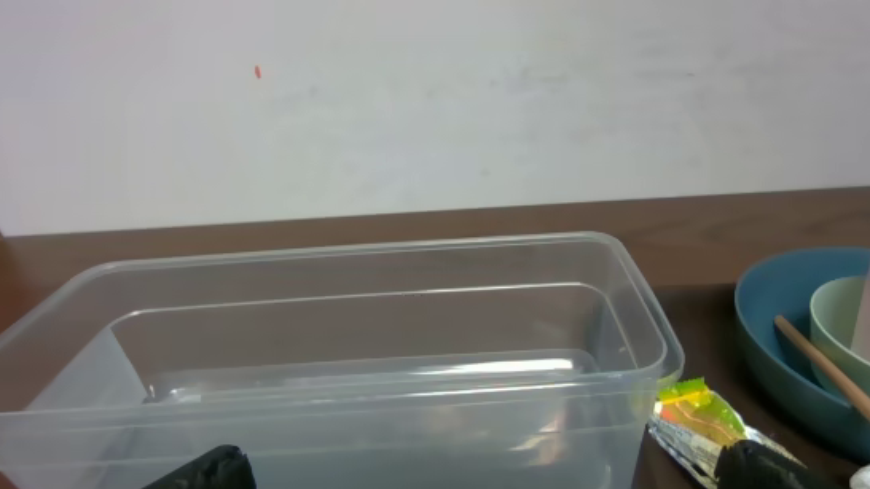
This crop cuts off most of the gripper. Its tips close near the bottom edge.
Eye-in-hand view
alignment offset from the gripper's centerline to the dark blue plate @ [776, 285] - 220 mm right, 95 mm down
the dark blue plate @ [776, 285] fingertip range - 365 mm
